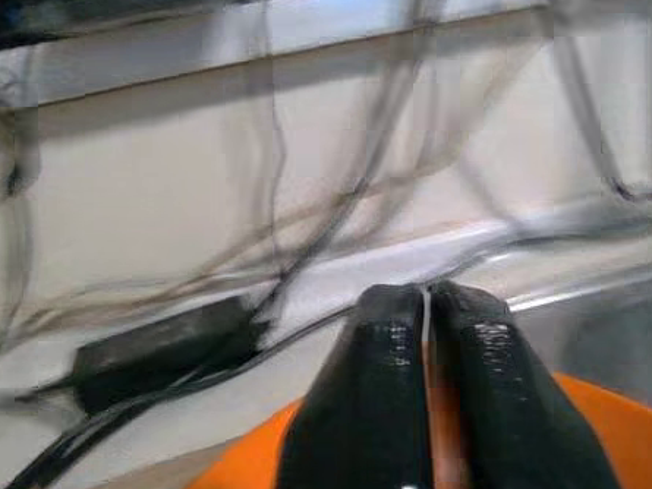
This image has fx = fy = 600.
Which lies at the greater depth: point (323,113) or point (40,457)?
point (323,113)
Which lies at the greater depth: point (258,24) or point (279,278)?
point (279,278)
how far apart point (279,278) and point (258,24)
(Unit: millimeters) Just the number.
188
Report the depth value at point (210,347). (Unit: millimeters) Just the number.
432
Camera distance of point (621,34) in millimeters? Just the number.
459
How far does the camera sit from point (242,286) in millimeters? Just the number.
470
